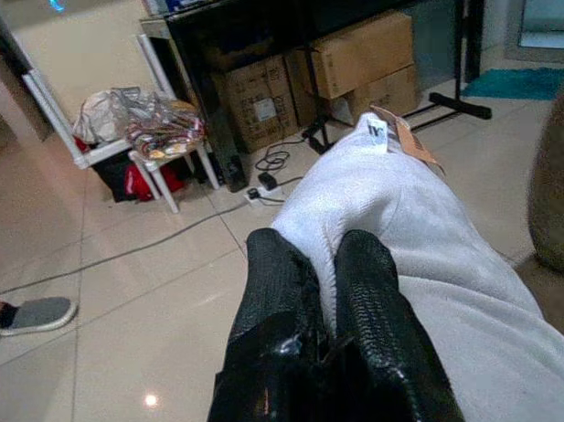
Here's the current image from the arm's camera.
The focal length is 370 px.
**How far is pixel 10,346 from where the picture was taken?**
~1157 mm

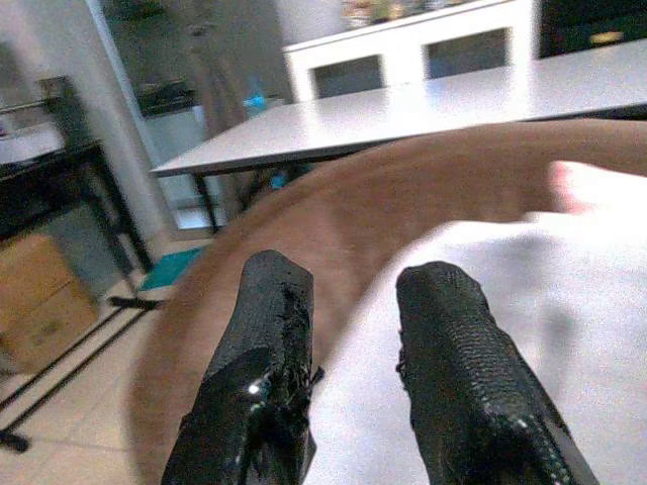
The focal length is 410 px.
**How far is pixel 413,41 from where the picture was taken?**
~1133 mm

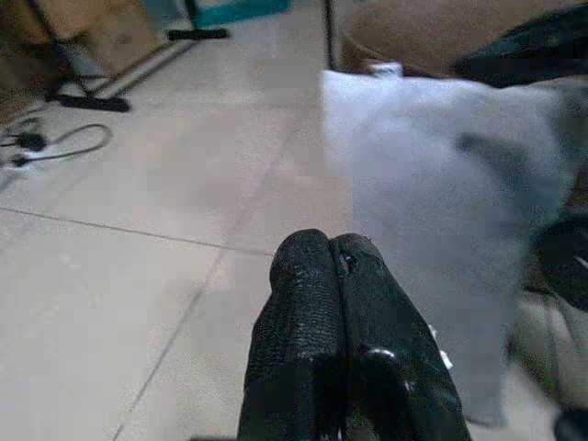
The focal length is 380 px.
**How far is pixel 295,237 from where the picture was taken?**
~85 mm

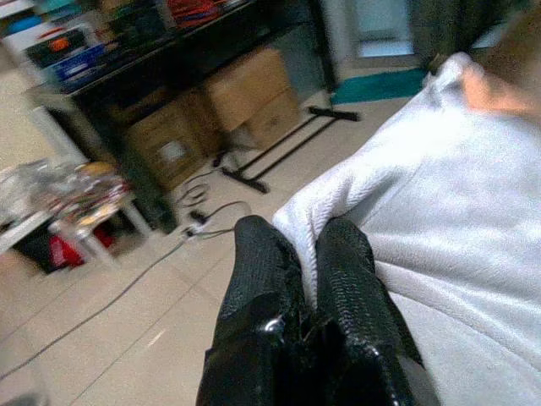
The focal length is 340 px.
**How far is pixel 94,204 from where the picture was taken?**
~1290 mm

